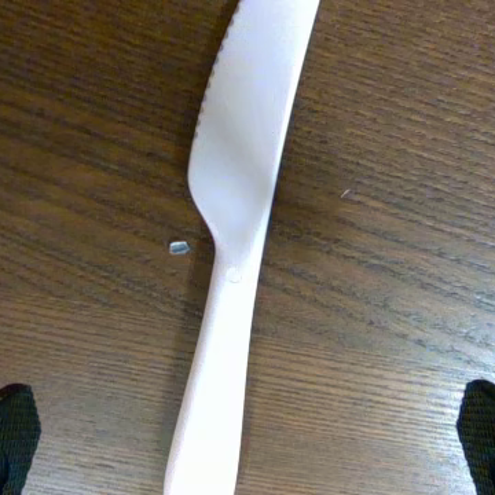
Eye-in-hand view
**Move the end effector until it points at the white plastic knife at (239, 206) — how far in each direction, sideways and vertical? Report lengths in cm. Count right and up as positive.**
-0.2, 3.1

